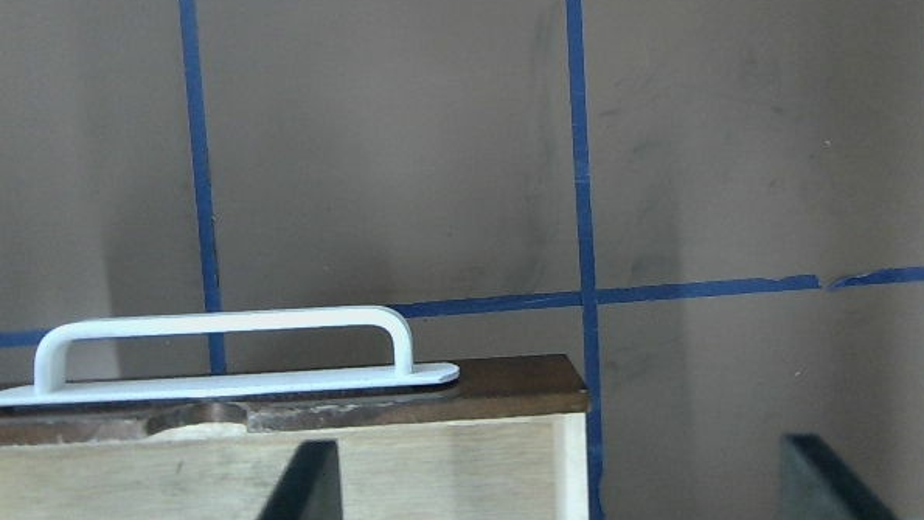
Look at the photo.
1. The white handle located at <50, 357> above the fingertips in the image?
yes
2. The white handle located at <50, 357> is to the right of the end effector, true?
no
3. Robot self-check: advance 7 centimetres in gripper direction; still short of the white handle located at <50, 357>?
yes
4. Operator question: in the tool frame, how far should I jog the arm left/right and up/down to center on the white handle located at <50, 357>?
left: 21.3 centimetres; down: 3.2 centimetres
